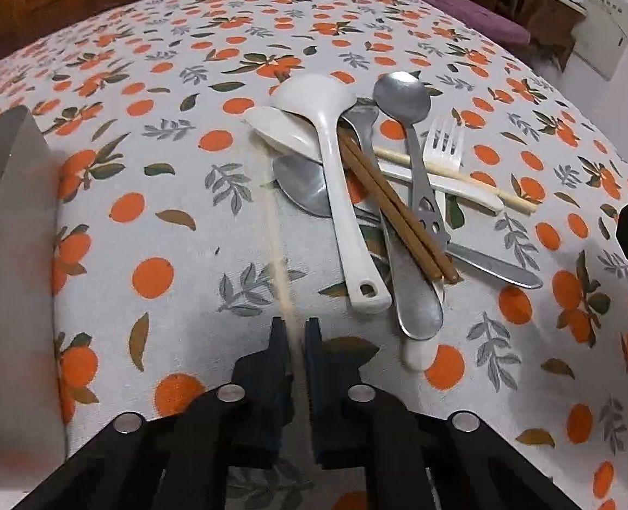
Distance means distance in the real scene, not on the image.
distance from pixel column 208, row 352 to pixel column 506, row 243? 16.0 centimetres
Depth to pixel column 516, row 427, please. 11.2 centimetres
what depth is pixel column 506, row 243 at 16.3 centimetres
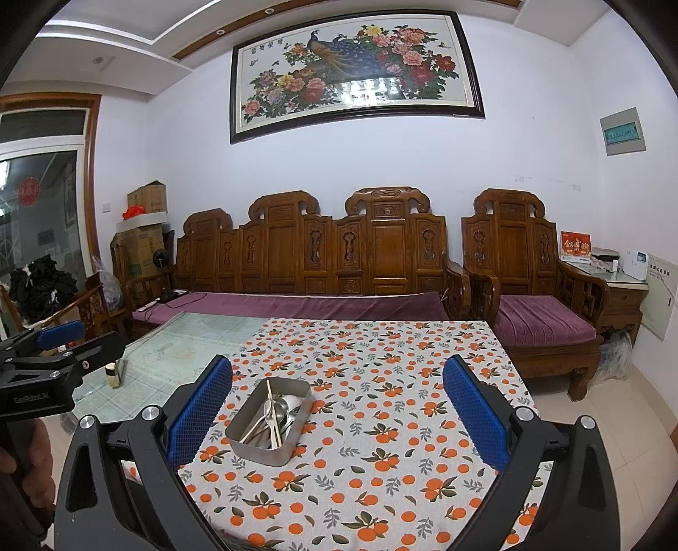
distance from pixel column 348, row 268 to pixel column 178, row 186? 170.6 centimetres
Depth to pixel column 300, row 426, please. 45.5 centimetres
what depth is pixel column 348, row 268 at 160.4 centimetres
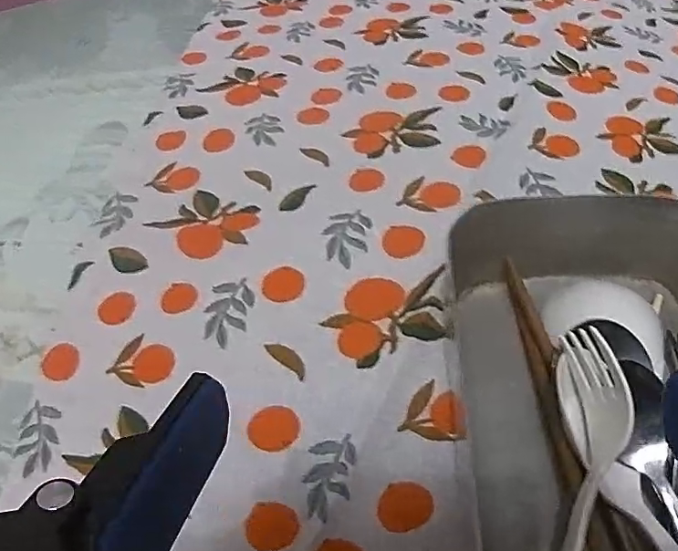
distance from pixel column 467, row 400 to pixel column 315, row 365? 6.7 centimetres
Depth to pixel column 315, row 365, please. 24.3 centimetres
what depth is pixel column 142, row 379 at 24.6 centimetres
